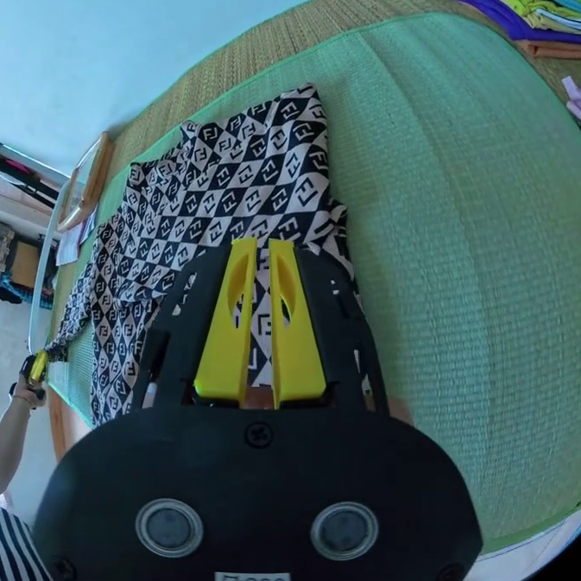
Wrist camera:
Pixel (397,93) to pixel (100,375), how far in centimetres? Digits only.
80.8
Compute the depth of pixel (375,77) in camera coordinates. I need it in centimetres. Digits only.
27.1
What is the distance between the camera and pixel (397,93) in centimetres? Digits only.
25.4
